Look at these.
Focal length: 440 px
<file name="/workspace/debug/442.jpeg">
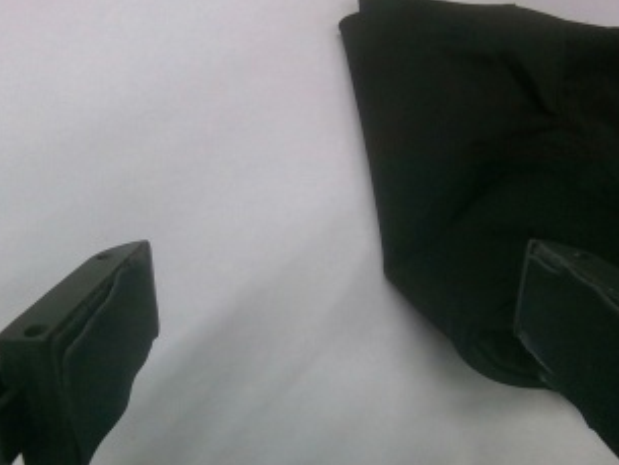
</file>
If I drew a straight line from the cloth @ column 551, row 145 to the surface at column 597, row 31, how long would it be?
Roughly 0.099 m.
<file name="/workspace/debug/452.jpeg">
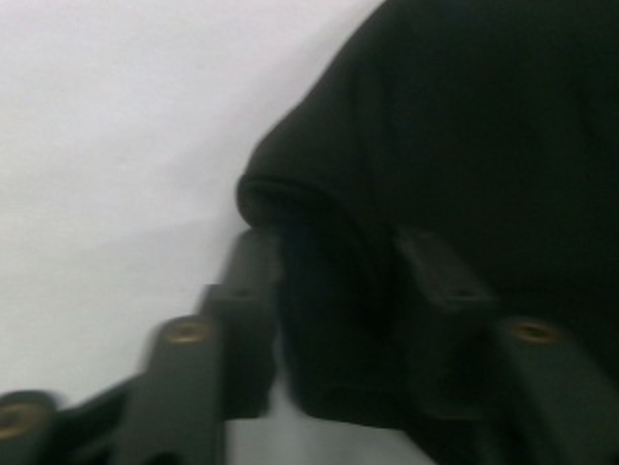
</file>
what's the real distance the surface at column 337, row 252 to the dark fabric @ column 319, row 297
Roughly 0.011 m.
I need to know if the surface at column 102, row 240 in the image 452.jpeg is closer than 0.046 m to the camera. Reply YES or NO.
NO.
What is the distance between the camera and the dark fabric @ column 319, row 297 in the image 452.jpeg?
Roughly 0.095 m.
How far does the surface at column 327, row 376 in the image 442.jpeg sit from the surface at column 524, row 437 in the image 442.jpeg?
Roughly 0.067 m.
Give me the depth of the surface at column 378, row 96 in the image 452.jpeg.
Roughly 0.131 m.
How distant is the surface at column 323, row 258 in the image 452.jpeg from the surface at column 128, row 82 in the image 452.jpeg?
Roughly 0.071 m.
